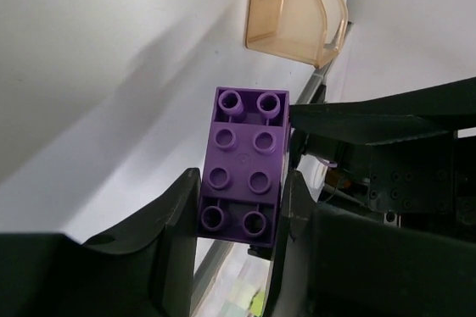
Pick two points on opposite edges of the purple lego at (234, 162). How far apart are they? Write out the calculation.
Actual span ≈ 3.1 cm
Edge pixels: (205, 159), (282, 169)
Span in pixels = √((282 - 205)² + (169 - 159)²) = 78 px
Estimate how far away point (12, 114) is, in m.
0.120
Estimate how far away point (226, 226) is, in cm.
12.0
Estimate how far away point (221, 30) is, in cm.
23.6
